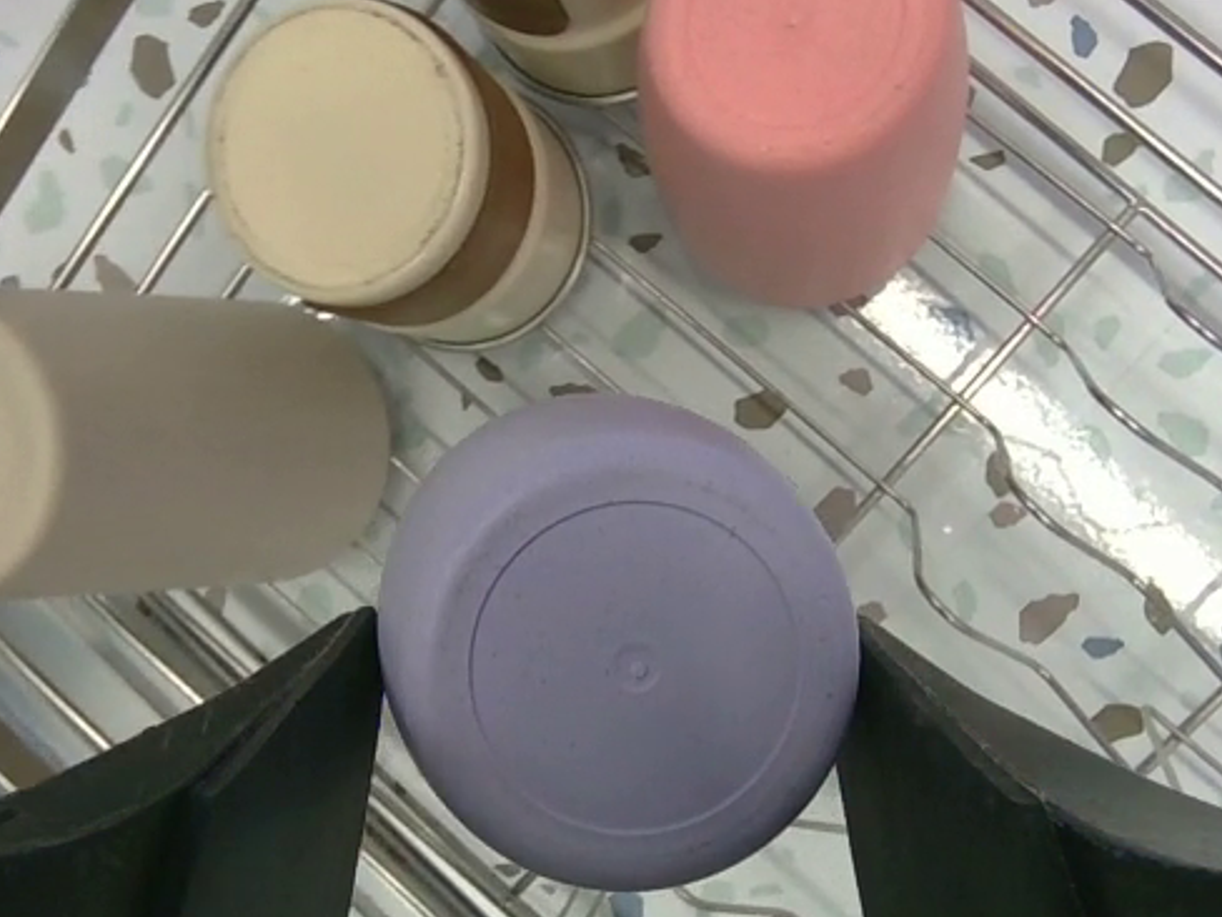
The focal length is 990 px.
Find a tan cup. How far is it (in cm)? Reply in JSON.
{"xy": [3, 442], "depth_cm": 17.6}
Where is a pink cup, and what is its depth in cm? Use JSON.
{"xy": [805, 53], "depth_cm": 16.7}
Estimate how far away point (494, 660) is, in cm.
10.8
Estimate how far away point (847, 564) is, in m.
0.309
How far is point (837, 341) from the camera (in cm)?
30.2
